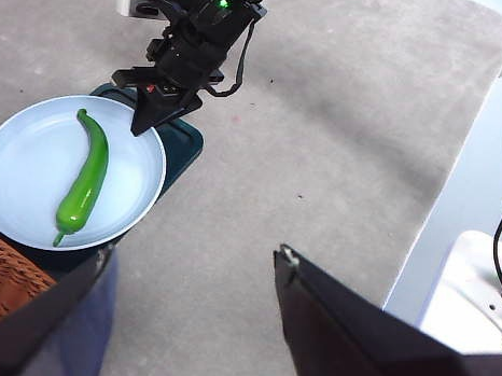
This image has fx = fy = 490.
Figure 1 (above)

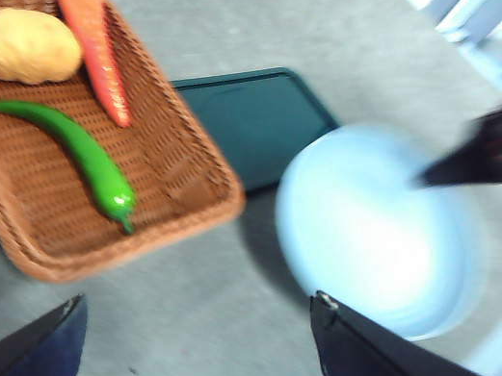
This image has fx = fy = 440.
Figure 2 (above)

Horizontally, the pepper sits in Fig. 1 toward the left.
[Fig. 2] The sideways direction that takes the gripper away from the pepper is right.
